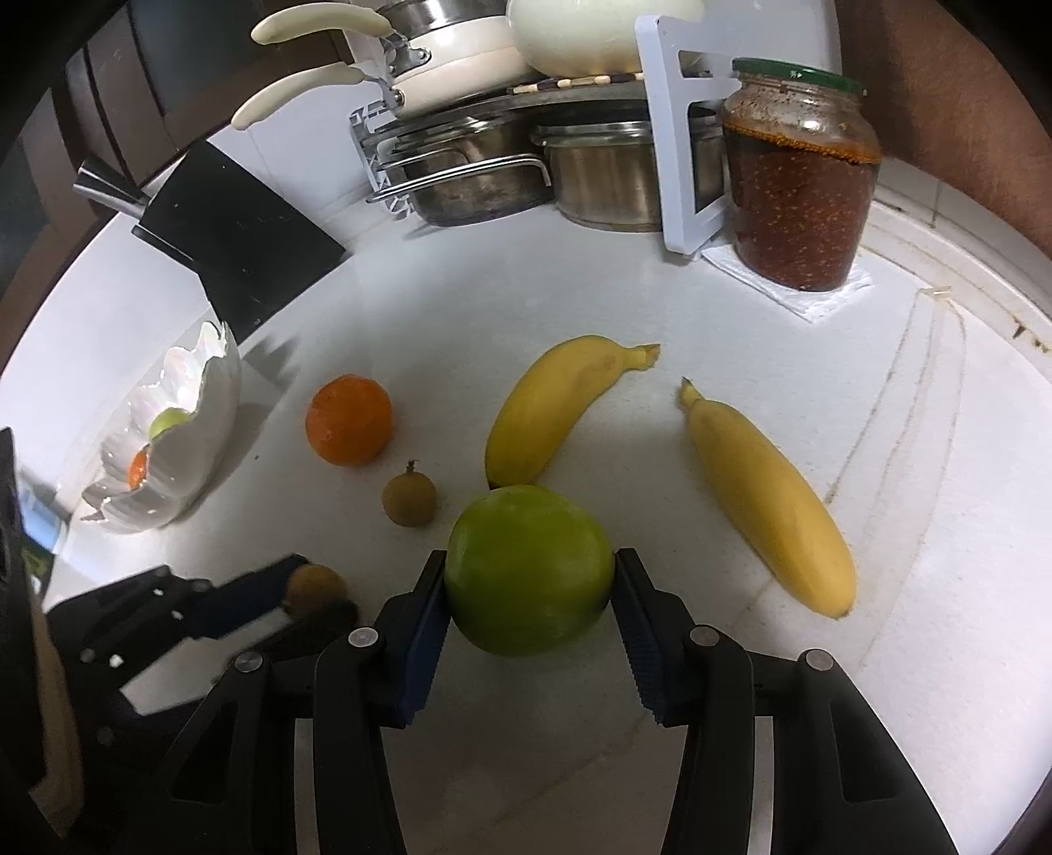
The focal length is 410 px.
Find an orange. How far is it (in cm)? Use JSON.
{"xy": [348, 414], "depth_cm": 17.6}
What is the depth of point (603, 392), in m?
0.18
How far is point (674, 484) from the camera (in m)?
0.15
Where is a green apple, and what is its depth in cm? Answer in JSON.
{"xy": [527, 562], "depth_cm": 9.6}
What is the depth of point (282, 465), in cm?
21.5
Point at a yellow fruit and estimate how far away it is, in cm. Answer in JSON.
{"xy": [761, 491], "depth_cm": 11.4}
